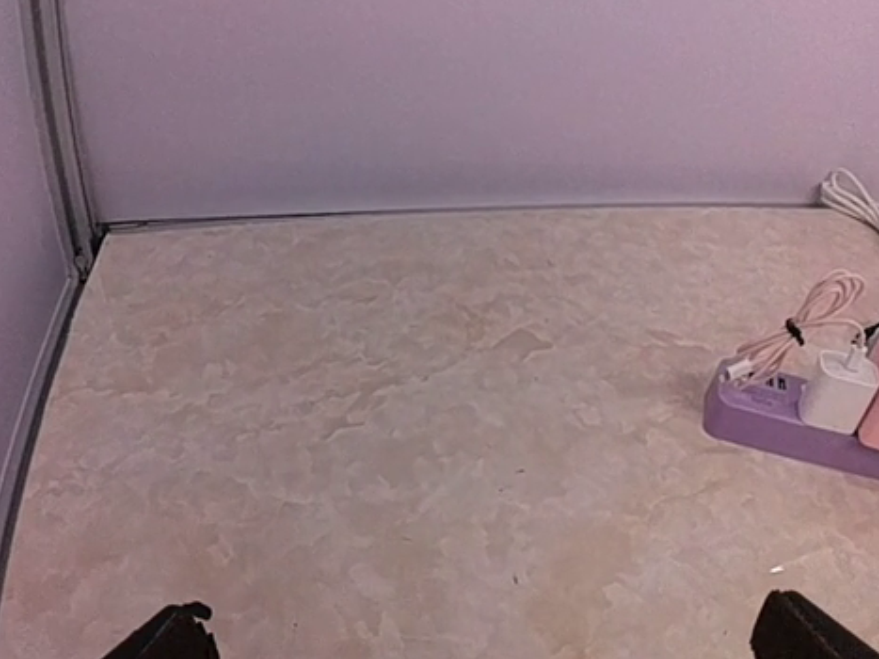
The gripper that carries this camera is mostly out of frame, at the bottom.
Q: lateral offset of the white plug near (836, 398) from the end effector's fingertips. (Unit: centimeters) Return JSON. Use signs: + is right.
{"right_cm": 22.5}

What advance is still needed to bring the fingertips level with the white plug near (836, 398) (centimeters)? Return JSON.
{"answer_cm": 24.3}

